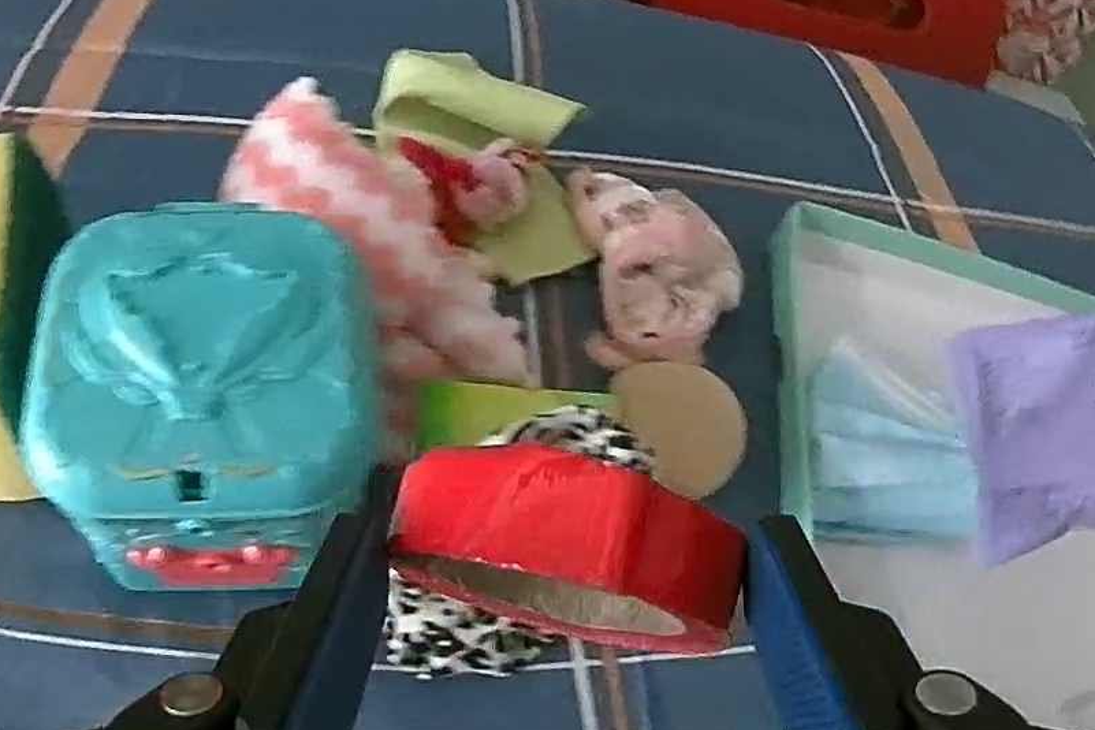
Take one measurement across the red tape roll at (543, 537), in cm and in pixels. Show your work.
True size ≈ 5.0 cm
Edges: (398, 498), (739, 588)
Size in the image = √((739 − 398)² + (588 − 498)²) = 353 px
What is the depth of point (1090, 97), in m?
1.053
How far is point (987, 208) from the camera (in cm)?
43.5
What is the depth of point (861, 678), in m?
0.080
